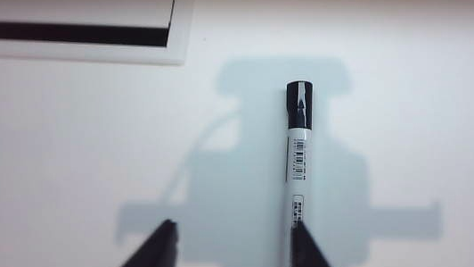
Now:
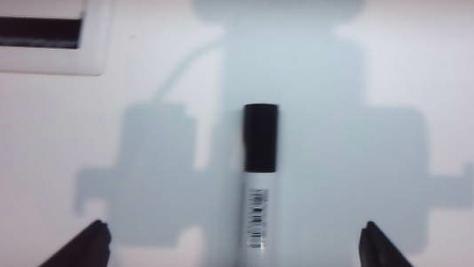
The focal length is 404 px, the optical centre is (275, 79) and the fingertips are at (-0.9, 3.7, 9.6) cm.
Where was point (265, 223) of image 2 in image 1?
[304, 162]
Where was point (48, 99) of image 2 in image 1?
[143, 81]
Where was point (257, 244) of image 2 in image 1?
[300, 177]
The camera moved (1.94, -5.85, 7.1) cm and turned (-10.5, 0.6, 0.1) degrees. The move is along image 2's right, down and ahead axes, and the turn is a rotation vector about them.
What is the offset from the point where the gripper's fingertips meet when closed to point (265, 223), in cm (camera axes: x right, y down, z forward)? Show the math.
Same point in image 1: (304, 162)
Lens distortion: small
With the camera's turn undone = (304, 162) rotated by (10.5, -0.6, -0.1) degrees = (299, 87)
Parallax in y = 87 − 223 = -136 px
Pixels from centre = 87 − 79 = 8 px
Depth = (focal length × move down − pixels from centre × move ahead) / parallax = (404 × (-5.85) − 8 × 7.1) / (-136) = (-2363.4 − 56.8) / (-136) = -2420.2 / (-136) = 17.8 cm
Right of the camera = (x − centre x) × depth / focal length = (265 − 275) × 17.8 / 404 = -0.4 cm
Down from the camera = (y − centre y) × depth / focal length = (223 − 79) × 17.8 / 404 = 6.3 cm
From the fingertips = (right, down, depth) − fingertips = (-0.4, 6.3, 17.8) − (-0.9, 3.7, 9.6) = (0.5, 2.6, 8.2) cm
If I closed now, would that point be between the fingertips? no
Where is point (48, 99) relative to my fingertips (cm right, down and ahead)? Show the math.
Same point in image 1: (143, 81)
Lens distortion: small
With the camera's turn undone = (143, 81) rotated by (10.5, -0.6, -0.1) degrees = (136, 6)
Parallax in y = 6 − 99 = -93 px
Pixels from centre = 6 − 79 = -73 px
Depth = (focal length × move down − pixels from centre × move ahead) / parallax = (404 × (-5.85) − (-73) × 7.1) / (-93) = (-2363.4 − (-518.3)) / (-93) = -1845.1 / (-93) = 19.8 cm
Right of the camera = (x − centre x) × depth / focal length = (48 − 275) × 19.8 / 404 = -11.1 cm
Down from the camera = (y − centre y) × depth / focal length = (99 − 79) × 19.8 / 404 = 1.0 cm
From the fingertips = (right, down, depth) − fingertips = (-11.1, 1.0, 19.8) − (-0.9, 3.7, 9.6) = (-10.2, -2.7, 10.2) cm
If I closed now, would that point be between the fingertips? no
